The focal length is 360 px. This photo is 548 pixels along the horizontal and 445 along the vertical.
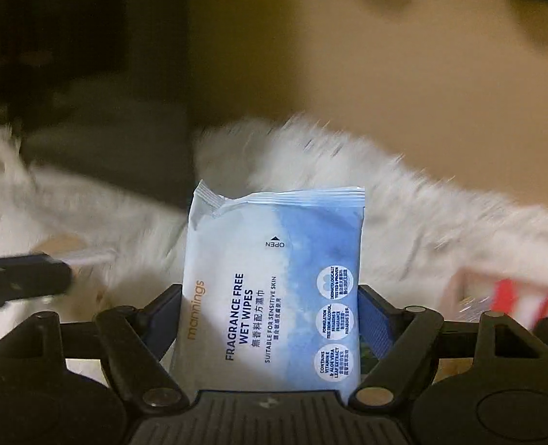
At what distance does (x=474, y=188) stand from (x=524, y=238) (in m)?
0.079

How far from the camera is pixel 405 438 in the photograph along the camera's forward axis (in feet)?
0.161

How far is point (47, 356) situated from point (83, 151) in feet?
1.242

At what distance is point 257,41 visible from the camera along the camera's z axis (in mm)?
354

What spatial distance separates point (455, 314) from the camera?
0.275m

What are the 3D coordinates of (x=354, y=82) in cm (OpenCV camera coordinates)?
(8.2, -14.0, 33.8)

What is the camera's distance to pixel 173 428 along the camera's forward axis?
51mm

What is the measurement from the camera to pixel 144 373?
0.063 meters

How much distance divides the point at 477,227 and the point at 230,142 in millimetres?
279

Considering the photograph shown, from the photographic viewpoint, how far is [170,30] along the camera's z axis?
0.255 metres

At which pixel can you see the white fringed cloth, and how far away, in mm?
[434,208], 329 mm

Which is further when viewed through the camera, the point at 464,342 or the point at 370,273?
the point at 370,273

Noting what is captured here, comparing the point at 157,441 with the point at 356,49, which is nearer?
the point at 157,441

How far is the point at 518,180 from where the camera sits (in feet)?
1.027

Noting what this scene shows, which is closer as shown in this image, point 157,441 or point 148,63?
point 157,441

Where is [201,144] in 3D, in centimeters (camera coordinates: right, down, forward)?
(-8.2, -8.9, 39.7)

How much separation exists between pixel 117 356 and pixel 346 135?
316mm

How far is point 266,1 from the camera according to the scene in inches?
12.81
